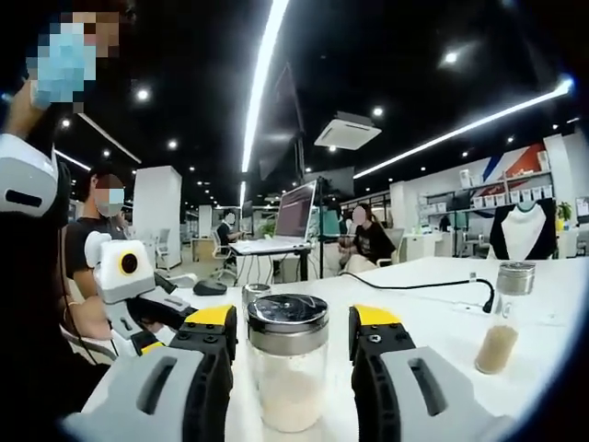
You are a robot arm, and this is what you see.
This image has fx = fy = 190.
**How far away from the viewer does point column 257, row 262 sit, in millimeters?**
1992

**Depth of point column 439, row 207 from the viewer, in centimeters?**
416.5

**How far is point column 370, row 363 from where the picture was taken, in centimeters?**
5.5

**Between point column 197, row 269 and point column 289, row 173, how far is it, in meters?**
3.512

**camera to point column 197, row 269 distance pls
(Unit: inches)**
162.8

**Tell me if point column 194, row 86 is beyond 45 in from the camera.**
Yes.

